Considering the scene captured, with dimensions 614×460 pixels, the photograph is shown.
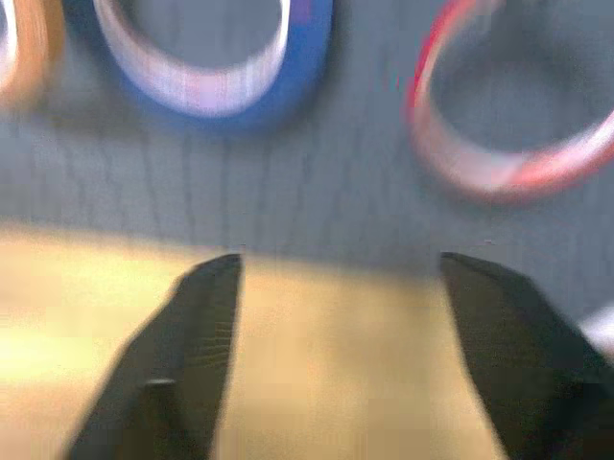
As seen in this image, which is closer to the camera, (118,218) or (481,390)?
(481,390)

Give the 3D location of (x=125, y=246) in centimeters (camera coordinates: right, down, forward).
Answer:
(-13.0, 1.2, 27.3)

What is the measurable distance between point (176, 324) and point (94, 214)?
0.796ft

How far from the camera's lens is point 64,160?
0.235 m

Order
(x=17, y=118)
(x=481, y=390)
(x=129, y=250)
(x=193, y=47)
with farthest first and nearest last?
1. (x=129, y=250)
2. (x=17, y=118)
3. (x=193, y=47)
4. (x=481, y=390)

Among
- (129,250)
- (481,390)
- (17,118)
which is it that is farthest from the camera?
(129,250)

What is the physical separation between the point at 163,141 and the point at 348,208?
125 mm

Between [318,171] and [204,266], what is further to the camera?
[318,171]

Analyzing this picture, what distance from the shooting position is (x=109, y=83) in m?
0.192

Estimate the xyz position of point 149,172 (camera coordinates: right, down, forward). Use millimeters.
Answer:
(-99, -37, 240)

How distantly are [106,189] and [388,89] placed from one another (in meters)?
0.191

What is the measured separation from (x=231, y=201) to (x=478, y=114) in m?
0.159

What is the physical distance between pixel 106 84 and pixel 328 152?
124mm

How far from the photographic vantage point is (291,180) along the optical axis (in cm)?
24.2

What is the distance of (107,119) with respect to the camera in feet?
0.687

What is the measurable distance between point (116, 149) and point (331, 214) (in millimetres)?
143

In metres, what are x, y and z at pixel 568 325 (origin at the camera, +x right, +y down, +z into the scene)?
(0.047, 0.017, 0.067)

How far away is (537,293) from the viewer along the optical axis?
0.242 feet

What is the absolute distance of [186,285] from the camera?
0.264 feet

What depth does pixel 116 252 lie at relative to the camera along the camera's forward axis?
27.0cm

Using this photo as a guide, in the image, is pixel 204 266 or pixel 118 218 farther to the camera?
pixel 118 218

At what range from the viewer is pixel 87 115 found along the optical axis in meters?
0.208

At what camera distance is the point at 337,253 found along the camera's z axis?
297mm
